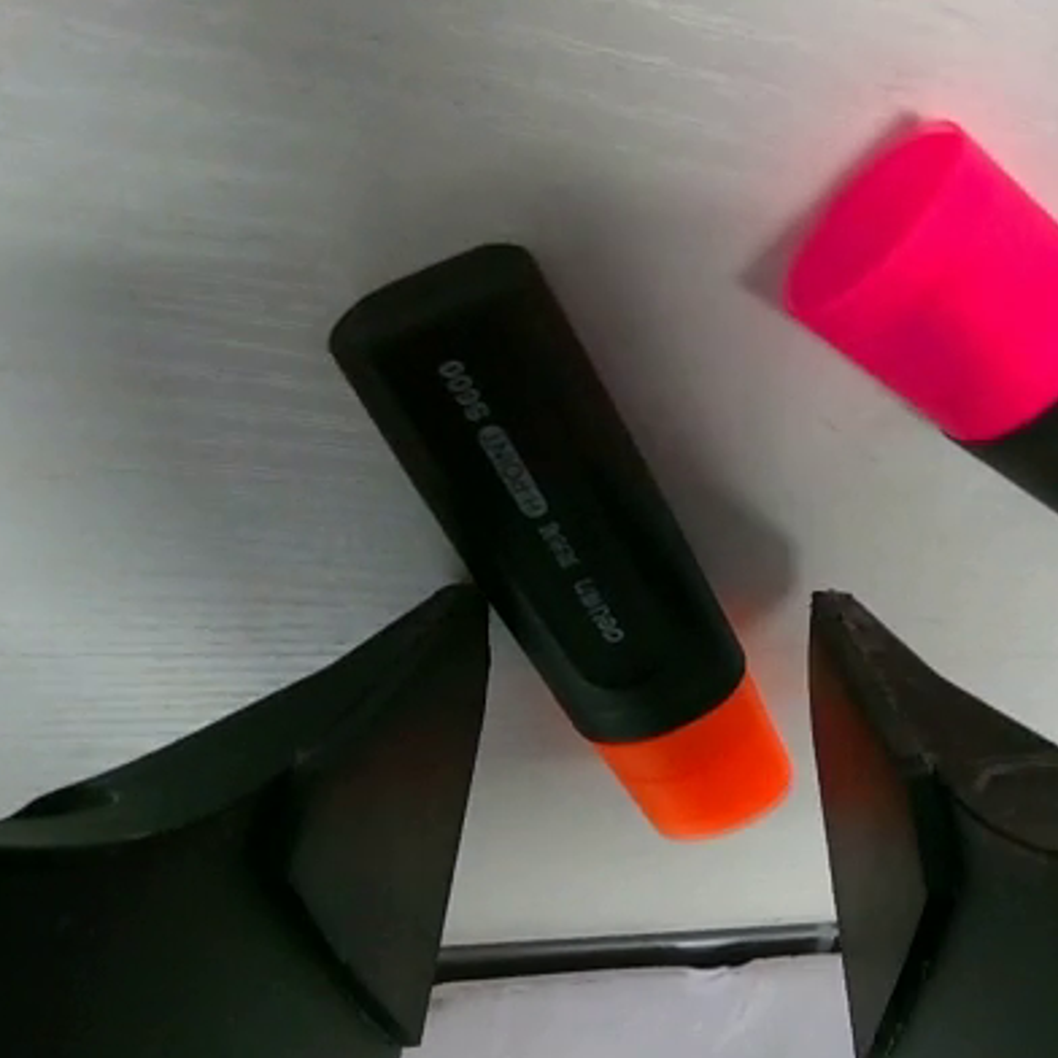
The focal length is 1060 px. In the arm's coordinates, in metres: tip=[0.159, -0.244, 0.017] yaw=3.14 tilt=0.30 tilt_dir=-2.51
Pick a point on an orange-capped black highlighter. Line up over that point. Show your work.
Orange-capped black highlighter: pixel (549, 524)
Spot straight below the gripper: (643, 612)
Error right in the image ≈ -0.012 m
Error up in the image ≈ 0.024 m
Image right, in the arm's axes = (cos(yaw), sin(yaw)) = (cos(3.14), sin(3.14)) = (-1.000, 0.002)
Image up, in the arm's axes = (-sin(yaw), cos(yaw)) = (-0.002, -1.000)
Move = error right × image right + error up × image up = -0.012 × (-1.000, 0.002) + 0.024 × (-0.002, -1.000) = (0.012, -0.024) m
Goal = tip + move = (0.159, -0.244) + (0.012, -0.024) = (0.171, -0.268) m
Length of the move = √(0.012² + (-0.024)²) = 0.027 m
Lined up to begin with (within 0.02 m)? 0.027 ≥ 0.02, so no
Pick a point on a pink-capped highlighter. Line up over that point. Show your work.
Pink-capped highlighter: pixel (1024, 365)
Spot straight below the gripper: (643, 612)
Error right in the image ≈ 0.043 m
Error up in the image ≈ 0.042 m
Image right, in the arm's axes = (cos(yaw), sin(yaw)) = (cos(3.14), sin(3.14)) = (-1.000, 0.002)
Image up, in the arm's axes = (-sin(yaw), cos(yaw)) = (-0.002, -1.000)
Move = error right × image right + error up × image up = 0.043 × (-1.000, 0.002) + 0.042 × (-0.002, -1.000) = (-0.043, -0.042) m
Goal = tip + move = (0.159, -0.244) + (-0.043, -0.042) = (0.116, -0.286) m
Length of the move = √((-0.043)² + (-0.042)²) = 0.060 m
Lined up to begin with (within 0.02 m)? 0.060 ≥ 0.02, so no
